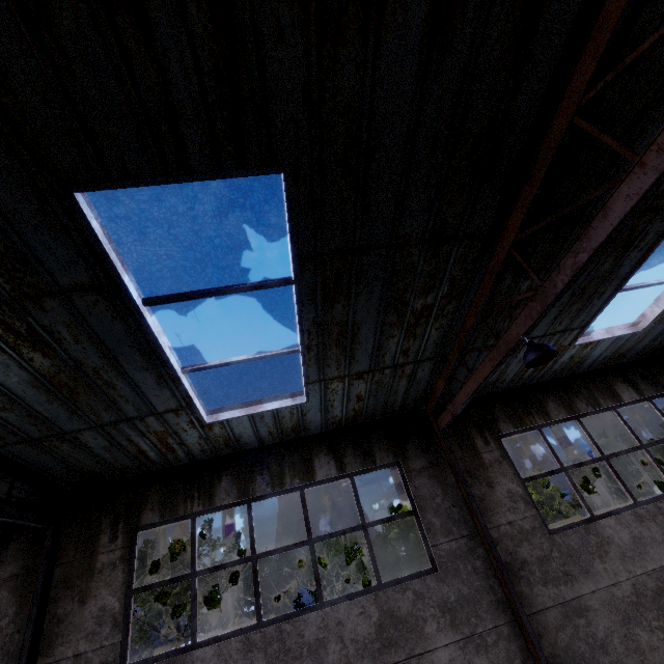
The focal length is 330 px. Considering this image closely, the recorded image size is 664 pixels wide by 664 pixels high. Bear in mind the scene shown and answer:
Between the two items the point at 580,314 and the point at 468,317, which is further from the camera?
the point at 580,314

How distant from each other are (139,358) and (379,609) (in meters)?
5.89

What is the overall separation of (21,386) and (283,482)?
4.76 m

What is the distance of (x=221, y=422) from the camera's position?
6.36m

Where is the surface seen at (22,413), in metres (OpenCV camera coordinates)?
(-4.51, 1.19, 4.84)

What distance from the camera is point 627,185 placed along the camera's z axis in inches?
116

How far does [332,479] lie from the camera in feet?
23.5

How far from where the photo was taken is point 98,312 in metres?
3.91

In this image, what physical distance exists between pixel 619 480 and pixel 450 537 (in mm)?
4189

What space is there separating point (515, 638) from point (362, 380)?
5090 millimetres

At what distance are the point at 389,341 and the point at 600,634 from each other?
20.6 feet

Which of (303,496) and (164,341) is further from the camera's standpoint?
(303,496)

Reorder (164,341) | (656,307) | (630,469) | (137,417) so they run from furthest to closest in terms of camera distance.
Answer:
(630,469) → (656,307) → (137,417) → (164,341)

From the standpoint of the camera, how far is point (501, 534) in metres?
6.62

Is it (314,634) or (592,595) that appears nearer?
(314,634)

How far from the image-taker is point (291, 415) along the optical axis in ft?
22.3

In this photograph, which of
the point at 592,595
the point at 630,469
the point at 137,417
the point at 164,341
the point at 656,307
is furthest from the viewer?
the point at 630,469

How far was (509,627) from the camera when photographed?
19.0 ft

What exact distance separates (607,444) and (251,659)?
46.7m

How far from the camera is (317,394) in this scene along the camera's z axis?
6465 mm

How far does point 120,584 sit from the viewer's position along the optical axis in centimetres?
596

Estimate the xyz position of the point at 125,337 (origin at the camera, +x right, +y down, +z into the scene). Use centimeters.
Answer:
(-267, 7, 428)

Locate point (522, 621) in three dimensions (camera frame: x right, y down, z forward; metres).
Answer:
(3.25, 4.95, 5.66)
